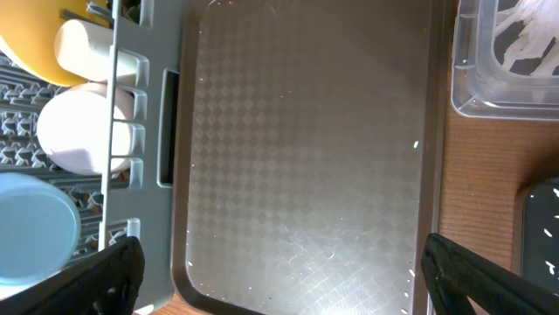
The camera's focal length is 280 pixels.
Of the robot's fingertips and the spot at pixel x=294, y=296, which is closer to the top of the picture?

the robot's fingertips

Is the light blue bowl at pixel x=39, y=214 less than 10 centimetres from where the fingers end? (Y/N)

N

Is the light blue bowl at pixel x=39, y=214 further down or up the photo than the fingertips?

up

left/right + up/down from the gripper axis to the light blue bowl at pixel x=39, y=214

left by 27.4 centimetres; down by 12.4 centimetres

